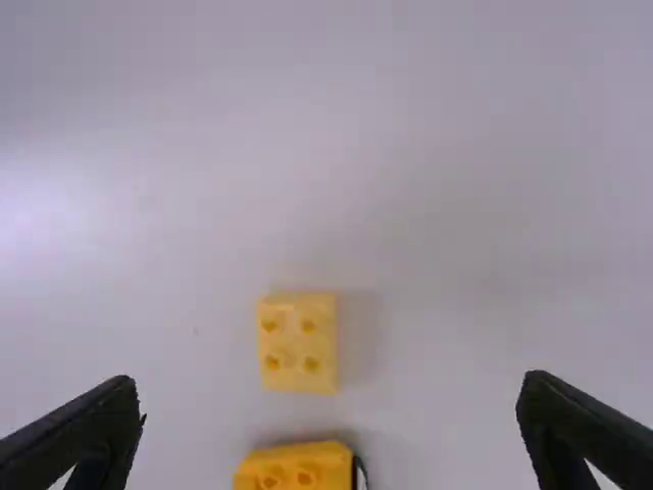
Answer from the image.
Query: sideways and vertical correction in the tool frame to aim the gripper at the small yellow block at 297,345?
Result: Left: 1.4 centimeters, then down: 3.7 centimeters.
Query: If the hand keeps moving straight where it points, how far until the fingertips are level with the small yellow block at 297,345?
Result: Roughly 6.4 centimeters.
